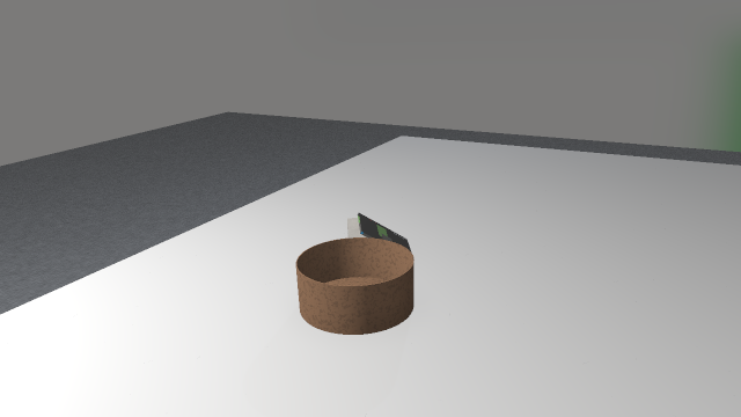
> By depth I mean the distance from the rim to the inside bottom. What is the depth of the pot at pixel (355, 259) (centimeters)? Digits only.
6.7
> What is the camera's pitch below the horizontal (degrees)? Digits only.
19
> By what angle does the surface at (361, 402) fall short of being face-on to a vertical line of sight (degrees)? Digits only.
0
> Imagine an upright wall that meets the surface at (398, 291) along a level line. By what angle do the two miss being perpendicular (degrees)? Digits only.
89
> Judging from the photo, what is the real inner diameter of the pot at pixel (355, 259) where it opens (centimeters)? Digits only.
16.5
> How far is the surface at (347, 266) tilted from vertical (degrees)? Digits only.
1
